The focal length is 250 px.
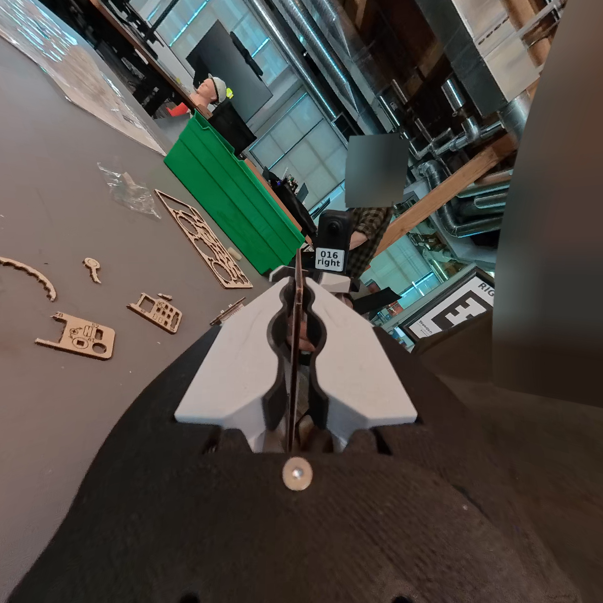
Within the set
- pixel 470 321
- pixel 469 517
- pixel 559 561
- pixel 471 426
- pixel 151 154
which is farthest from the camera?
pixel 151 154

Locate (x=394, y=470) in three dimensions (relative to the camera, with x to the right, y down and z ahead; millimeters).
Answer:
(19, 34, 51)

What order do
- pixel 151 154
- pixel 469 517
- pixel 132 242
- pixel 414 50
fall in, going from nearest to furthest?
pixel 469 517 < pixel 132 242 < pixel 151 154 < pixel 414 50

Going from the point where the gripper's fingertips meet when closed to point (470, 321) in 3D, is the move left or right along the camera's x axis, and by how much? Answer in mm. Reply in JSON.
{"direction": "right", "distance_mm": 229}

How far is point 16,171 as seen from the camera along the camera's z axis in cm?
17.5

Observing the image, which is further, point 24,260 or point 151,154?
point 151,154

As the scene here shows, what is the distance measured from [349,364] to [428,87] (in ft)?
15.24

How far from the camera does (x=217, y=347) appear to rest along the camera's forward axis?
8.5 cm

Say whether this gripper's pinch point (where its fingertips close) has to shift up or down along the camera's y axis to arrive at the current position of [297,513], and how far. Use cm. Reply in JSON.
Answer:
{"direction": "down", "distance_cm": 5.2}

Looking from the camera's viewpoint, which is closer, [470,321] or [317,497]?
[317,497]

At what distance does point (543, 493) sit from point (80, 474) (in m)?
0.25

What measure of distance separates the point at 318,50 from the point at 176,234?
5.85 m

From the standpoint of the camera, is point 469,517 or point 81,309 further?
point 81,309

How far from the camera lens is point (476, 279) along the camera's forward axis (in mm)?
797

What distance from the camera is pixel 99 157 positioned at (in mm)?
277

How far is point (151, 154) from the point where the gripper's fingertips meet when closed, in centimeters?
43.3

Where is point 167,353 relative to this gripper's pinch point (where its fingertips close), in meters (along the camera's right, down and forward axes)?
(-0.096, 0.052, 0.030)

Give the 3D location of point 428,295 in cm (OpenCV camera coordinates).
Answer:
(196.5, -9.5, 390.4)

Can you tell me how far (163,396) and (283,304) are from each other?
0.180 ft

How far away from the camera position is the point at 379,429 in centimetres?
6.2

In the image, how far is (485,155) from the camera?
252.7 centimetres

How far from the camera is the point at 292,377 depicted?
13.9 centimetres

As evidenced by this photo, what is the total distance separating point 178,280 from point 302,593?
0.26 metres

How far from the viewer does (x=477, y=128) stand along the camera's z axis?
2405mm

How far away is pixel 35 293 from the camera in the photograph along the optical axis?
0.13 meters

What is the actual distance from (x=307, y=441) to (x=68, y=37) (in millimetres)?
770

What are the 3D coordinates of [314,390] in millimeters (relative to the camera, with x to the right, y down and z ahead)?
(4, 25, 72)
